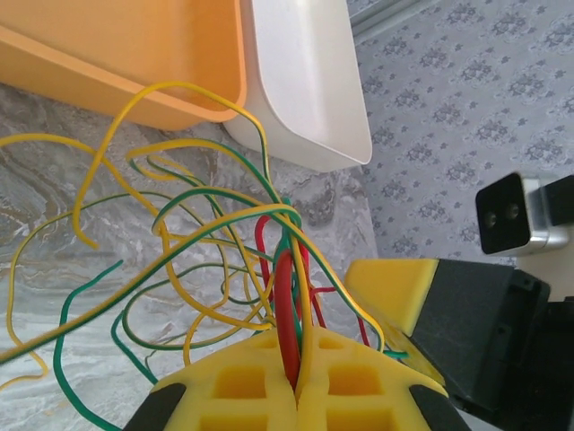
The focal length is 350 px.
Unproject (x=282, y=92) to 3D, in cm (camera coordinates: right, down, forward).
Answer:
(-1.2, -17.4, 49.8)

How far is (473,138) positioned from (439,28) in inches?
9.05

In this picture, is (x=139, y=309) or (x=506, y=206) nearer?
(x=506, y=206)

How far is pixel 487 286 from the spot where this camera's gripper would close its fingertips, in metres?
0.10

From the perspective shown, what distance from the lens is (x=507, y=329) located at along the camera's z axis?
0.481 ft

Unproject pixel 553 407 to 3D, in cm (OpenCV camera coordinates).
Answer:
(9.3, 6.7, 12.3)

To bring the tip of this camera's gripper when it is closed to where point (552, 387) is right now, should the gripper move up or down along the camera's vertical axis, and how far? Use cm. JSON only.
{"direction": "down", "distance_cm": 2.8}

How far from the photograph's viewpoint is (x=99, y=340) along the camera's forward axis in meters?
0.24

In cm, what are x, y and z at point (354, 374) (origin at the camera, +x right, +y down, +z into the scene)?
(1.3, 3.2, 7.1)

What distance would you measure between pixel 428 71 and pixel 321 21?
24.1cm

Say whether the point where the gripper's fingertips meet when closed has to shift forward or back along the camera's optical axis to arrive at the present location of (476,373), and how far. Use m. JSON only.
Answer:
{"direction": "forward", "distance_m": 0.046}

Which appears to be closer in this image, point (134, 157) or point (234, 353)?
point (234, 353)

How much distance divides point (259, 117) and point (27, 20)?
188mm

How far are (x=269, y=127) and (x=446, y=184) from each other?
1.442 ft

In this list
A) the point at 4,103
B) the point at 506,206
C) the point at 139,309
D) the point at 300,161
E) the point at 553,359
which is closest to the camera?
the point at 553,359

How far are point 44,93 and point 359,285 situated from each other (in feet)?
0.76

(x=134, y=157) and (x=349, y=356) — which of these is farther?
(x=134, y=157)

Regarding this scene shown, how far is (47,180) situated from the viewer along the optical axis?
234 mm

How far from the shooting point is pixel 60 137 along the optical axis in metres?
0.23

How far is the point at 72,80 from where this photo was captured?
0.20m

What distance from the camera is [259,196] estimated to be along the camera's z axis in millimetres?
413

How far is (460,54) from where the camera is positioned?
2.134 ft

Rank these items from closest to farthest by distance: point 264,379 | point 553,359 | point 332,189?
point 264,379 → point 553,359 → point 332,189

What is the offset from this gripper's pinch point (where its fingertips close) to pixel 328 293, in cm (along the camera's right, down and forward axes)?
(5.1, 7.2, 39.8)

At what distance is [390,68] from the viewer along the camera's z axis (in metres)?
0.73

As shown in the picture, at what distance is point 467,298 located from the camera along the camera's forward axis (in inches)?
5.72

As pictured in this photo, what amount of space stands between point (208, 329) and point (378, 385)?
275mm
